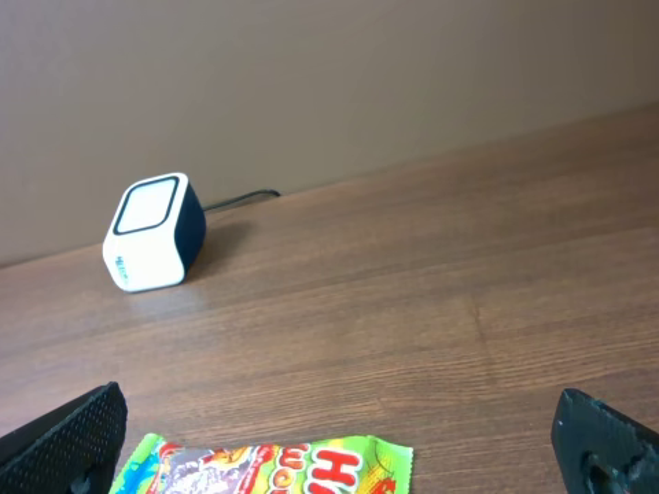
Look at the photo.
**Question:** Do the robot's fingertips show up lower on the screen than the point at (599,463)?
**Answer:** No.

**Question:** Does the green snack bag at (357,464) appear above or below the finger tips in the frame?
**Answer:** The green snack bag at (357,464) appears below the finger tips in the frame.

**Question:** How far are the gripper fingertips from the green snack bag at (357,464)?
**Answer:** Looks like 16.4 cm.

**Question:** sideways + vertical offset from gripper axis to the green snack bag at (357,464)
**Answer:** It's 0.9 cm right and 13.3 cm down.

